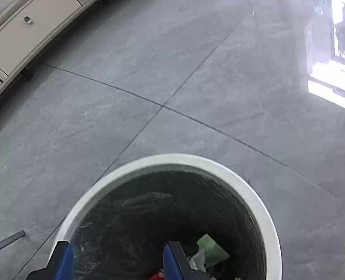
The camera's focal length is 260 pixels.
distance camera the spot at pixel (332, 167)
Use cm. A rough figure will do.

47 centimetres

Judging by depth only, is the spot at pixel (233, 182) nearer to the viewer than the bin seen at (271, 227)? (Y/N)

N

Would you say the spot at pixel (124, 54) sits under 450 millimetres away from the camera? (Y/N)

N

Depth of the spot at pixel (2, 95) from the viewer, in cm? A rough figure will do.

140 centimetres

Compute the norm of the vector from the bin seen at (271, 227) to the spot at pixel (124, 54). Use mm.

966 millimetres

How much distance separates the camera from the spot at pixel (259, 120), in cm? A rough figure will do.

60 centimetres

